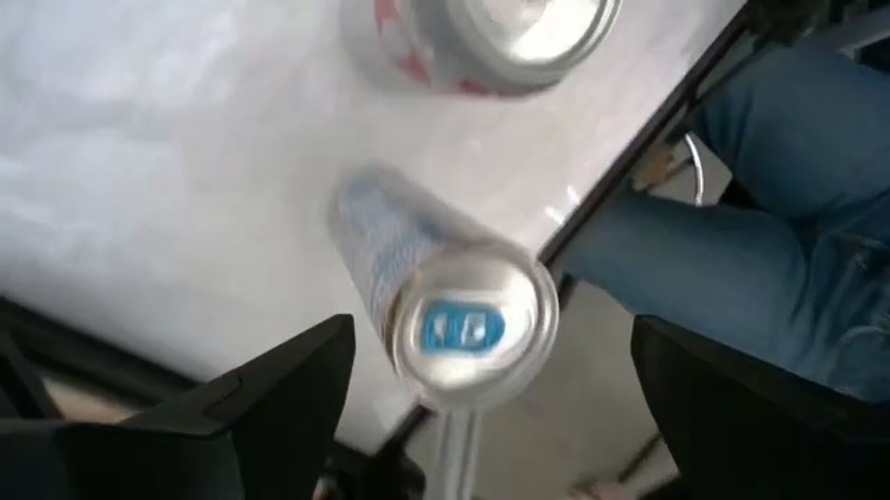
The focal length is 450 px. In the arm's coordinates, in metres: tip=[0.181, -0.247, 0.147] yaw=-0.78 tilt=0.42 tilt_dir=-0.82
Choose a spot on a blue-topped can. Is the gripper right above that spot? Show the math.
Blue-topped can: pixel (452, 327)
Where the gripper would land: (461, 303)
Offset right in the picture ≈ -0.004 m
Offset up in the picture ≈ -0.006 m
Picture right, in the arm's axes = (cos(yaw), sin(yaw)) = (cos(-0.78), sin(-0.78)) = (0.711, -0.703)
Picture up, in the arm's axes = (-sin(yaw), cos(yaw)) = (0.703, 0.711)
Move = offset right × picture right + offset up × picture up = -0.004 × (0.711, -0.703) + (-0.006) × (0.703, 0.711) = (-0.007, -0.001) m
Target = tip + move = (0.181, -0.247) + (-0.007, -0.001) = (0.174, -0.248) m
Length of the move = √((-0.007)² + (-0.001)²) = 0.007 m
Lined up (within 0.02 m)? 0.007 < 0.02, so yes
